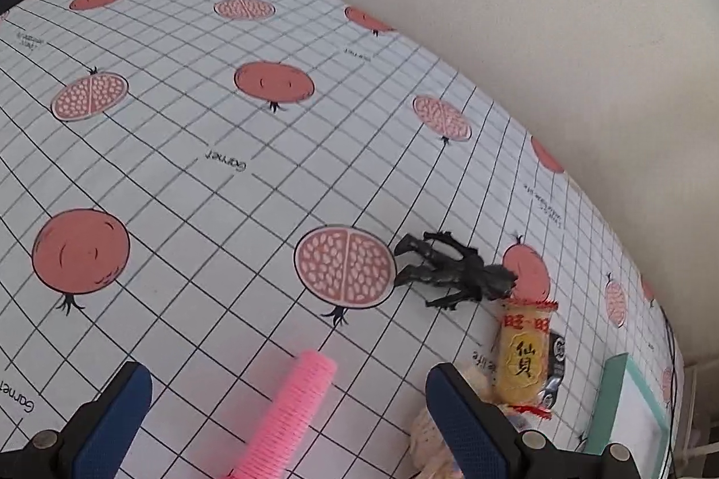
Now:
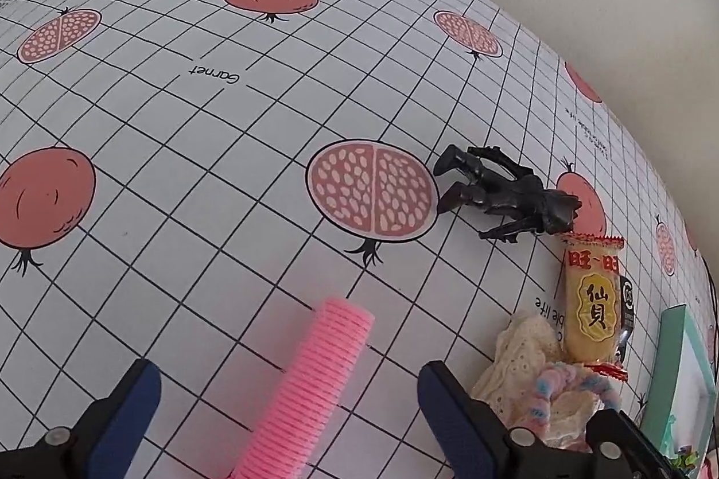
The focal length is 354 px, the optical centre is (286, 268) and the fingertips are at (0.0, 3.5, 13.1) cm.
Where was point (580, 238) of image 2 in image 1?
[518, 303]
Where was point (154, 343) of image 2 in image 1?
[176, 376]
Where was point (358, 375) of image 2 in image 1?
[325, 406]
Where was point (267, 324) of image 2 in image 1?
[260, 366]
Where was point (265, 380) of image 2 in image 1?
[258, 406]
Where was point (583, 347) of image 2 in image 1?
[509, 391]
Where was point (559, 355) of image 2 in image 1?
[491, 397]
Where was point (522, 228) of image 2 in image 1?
[462, 298]
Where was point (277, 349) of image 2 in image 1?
[267, 384]
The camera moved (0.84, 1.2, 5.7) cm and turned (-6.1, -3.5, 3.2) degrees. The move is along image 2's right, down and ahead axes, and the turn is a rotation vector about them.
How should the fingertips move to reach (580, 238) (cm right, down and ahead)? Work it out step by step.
Same point in image 1: (518, 303)
Lens distortion: too large to triangulate
Depth ≈ 16.7 cm
Right of the camera ≈ 18.8 cm
Down from the camera ≈ -1.9 cm
From the fingertips = (right, down, depth) - fingertips = (18.8, -1.9, 16.7) - (0.0, 3.5, 13.1) = (18.8, -5.4, 3.6) cm
Between the fingers? no
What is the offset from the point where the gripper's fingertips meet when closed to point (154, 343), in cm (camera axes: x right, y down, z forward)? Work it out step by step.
Same point in image 1: (176, 376)
Lens distortion: small
Without the rotation = (176, 376) rotated by (6.1, 3.5, -3.2) degrees = (207, 340)
Shift in x = 207 - 154 = 53 px
Pixels from centre = 207 - 286 = -79 px
Depth = (focal length * move right - pixels from centre * move ahead) / shift = (354 * 0.84 - (-79) * 5.7) / 53 = (297.36 - (-450.3)) / 53 = 747.66 / 53 = 14.1 cm
Right of the camera ≈ -5.6 cm
Down from the camera ≈ 3.2 cm
From the fingertips = (right, down, depth) - fingertips = (-5.6, 3.2, 14.1) - (0.0, 3.5, 13.1) = (-5.6, -0.3, 1.0) cm
Between the fingers? no
